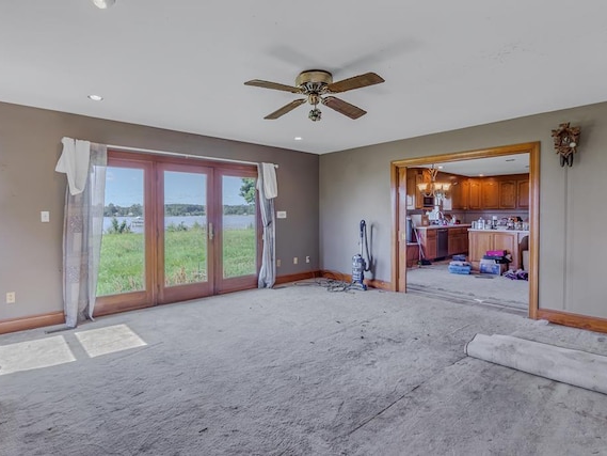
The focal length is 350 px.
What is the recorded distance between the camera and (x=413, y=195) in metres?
8.66

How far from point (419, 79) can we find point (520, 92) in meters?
1.19

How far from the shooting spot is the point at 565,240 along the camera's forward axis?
168 inches

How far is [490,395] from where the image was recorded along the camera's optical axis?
101 inches

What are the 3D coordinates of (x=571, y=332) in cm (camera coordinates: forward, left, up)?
(396, -294, -115)

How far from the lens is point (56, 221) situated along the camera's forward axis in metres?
4.11

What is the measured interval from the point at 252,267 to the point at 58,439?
419 cm

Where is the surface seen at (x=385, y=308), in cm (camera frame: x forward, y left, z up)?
(492, -113, -111)

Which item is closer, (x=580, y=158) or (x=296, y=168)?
(x=580, y=158)

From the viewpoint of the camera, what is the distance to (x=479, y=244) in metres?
8.31

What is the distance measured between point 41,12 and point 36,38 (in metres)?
0.41

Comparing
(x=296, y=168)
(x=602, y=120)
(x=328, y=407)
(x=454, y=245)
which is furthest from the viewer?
(x=454, y=245)

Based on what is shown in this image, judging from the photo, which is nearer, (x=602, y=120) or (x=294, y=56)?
(x=294, y=56)

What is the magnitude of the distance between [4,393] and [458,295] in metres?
5.66

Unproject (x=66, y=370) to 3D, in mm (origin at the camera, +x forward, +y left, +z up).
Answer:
(2941, 2026, -1213)

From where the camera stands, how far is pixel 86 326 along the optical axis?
408 centimetres

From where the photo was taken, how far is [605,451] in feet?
6.56

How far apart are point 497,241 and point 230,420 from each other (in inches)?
299

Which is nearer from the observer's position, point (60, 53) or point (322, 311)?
point (60, 53)

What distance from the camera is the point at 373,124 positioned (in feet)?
15.7

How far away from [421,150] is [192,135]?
355 cm

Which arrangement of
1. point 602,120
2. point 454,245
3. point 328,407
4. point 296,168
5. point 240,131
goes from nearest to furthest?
1. point 328,407
2. point 602,120
3. point 240,131
4. point 296,168
5. point 454,245

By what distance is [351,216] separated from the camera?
6.59 meters
